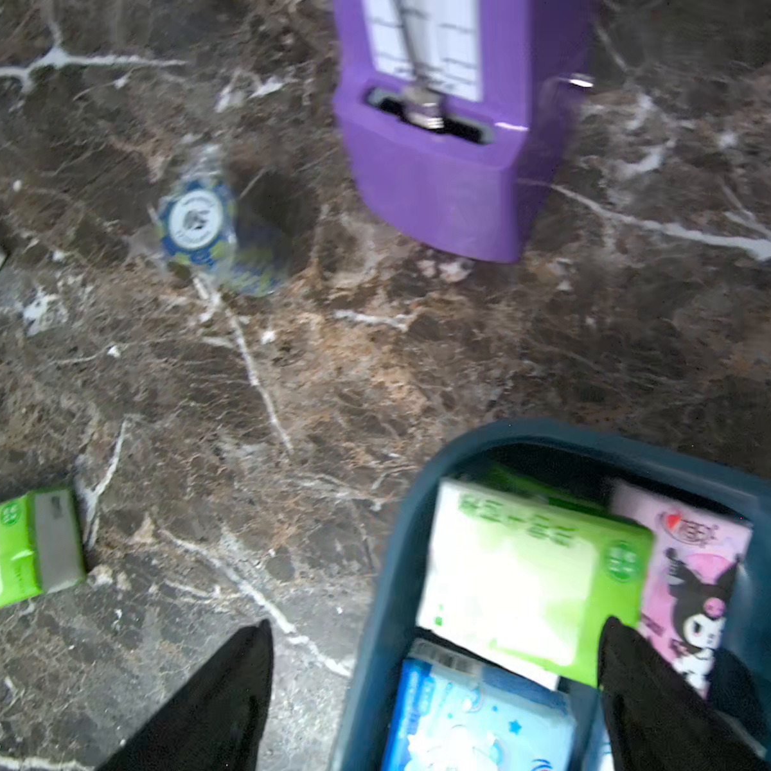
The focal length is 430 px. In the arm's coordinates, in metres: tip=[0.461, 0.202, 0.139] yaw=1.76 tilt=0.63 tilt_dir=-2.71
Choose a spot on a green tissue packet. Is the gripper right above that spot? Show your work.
Green tissue packet: at (536, 571)
Going straight down, the gripper lands at: (461, 577)
Offset right in the picture ~ 0.025 m
Offset up in the picture ~ 0.003 m
Picture right, in the arm's axes = (cos(yaw), sin(yaw)) = (cos(1.76), sin(1.76)) = (-0.188, 0.982)
Picture up, in the arm's axes = (-sin(yaw), cos(yaw)) = (-0.982, -0.188)
Move = offset right * picture right + offset up * picture up = 0.025 * (-0.188, 0.982) + 0.003 * (-0.982, -0.188) = (-0.008, 0.024) m
New position = tip + move = (0.461, 0.202) + (-0.008, 0.024) = (0.453, 0.226) m
Length of the move = sqrt((-0.008)**2 + 0.024**2) = 0.025 m
Lined up (within 0.02 m)? 0.025 >= 0.02, so no
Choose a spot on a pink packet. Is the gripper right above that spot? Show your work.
Pink packet: at (699, 539)
Going straight down, the gripper lands at: (461, 577)
Offset right in the picture ~ 0.089 m
Offset up in the picture ~ 0.011 m
Picture right, in the arm's axes = (cos(yaw), sin(yaw)) = (cos(1.76), sin(1.76)) = (-0.188, 0.982)
Picture up, in the arm's axes = (-sin(yaw), cos(yaw)) = (-0.982, -0.188)
Move = offset right * picture right + offset up * picture up = 0.089 * (-0.188, 0.982) + 0.011 * (-0.982, -0.188) = (-0.028, 0.085) m
New position = tip + move = (0.461, 0.202) + (-0.028, 0.085) = (0.433, 0.287) m
Length of the move = sqrt((-0.028)**2 + 0.085**2) = 0.089 m
Lined up (within 0.02 m)? 0.089 >= 0.02, so no
